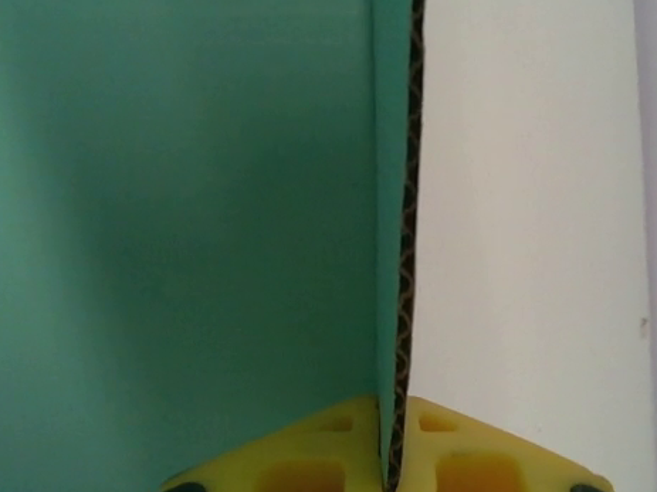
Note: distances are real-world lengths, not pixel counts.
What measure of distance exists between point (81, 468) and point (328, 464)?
0.086 m

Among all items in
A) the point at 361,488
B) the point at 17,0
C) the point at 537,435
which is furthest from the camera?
the point at 537,435

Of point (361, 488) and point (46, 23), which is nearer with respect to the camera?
point (361, 488)

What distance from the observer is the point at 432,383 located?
23.0 cm

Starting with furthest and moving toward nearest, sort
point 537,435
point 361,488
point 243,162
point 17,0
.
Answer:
point 537,435
point 243,162
point 17,0
point 361,488

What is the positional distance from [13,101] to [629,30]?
373 mm

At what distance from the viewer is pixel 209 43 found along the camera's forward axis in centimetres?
14.4

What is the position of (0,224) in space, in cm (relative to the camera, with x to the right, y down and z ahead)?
(-6.5, -0.4, 11.6)

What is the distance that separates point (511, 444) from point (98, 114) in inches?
4.23

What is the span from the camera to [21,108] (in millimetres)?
116

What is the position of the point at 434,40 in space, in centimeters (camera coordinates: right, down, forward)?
(4.1, -8.0, 20.7)

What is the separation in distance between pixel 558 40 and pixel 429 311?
0.167m

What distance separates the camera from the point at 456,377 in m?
0.242

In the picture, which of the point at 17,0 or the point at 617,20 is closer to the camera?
the point at 17,0

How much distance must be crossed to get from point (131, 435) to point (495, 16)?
0.213 meters

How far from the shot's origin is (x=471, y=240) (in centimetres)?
23.9

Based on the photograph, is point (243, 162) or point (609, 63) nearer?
point (243, 162)

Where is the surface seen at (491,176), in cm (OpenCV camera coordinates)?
(7.4, -3.2, 24.5)

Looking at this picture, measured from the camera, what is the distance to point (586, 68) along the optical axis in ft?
1.006

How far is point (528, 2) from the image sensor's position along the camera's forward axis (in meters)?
0.252

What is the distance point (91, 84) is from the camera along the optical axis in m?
0.124

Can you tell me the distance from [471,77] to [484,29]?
24mm

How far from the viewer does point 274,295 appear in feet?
0.544
